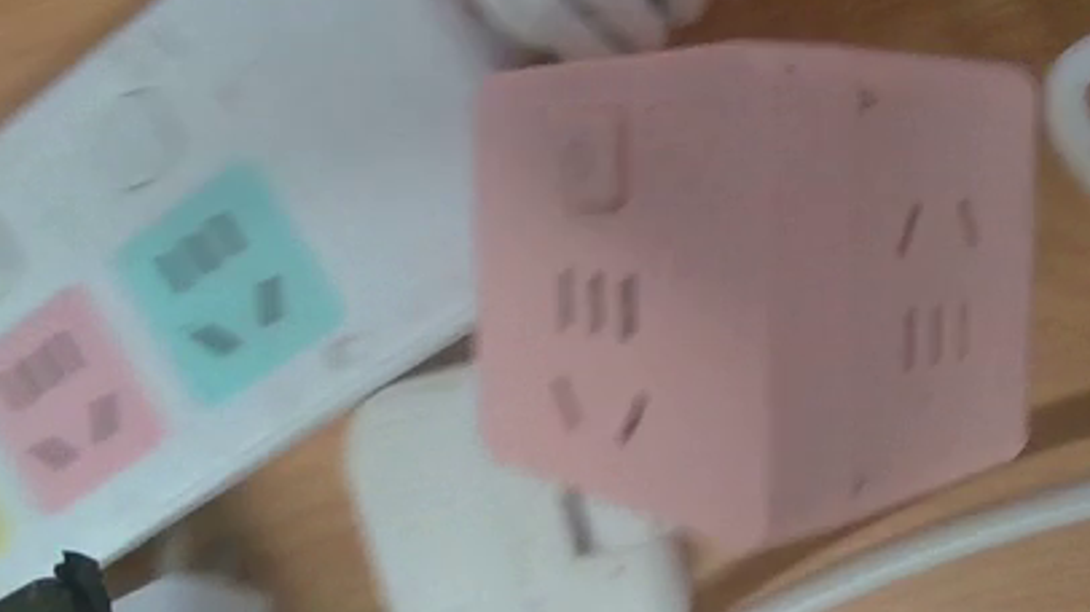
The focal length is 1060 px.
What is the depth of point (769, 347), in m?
0.120
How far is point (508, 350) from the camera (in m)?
0.153
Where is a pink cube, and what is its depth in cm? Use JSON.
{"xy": [755, 250], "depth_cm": 11.9}
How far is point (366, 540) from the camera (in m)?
0.219
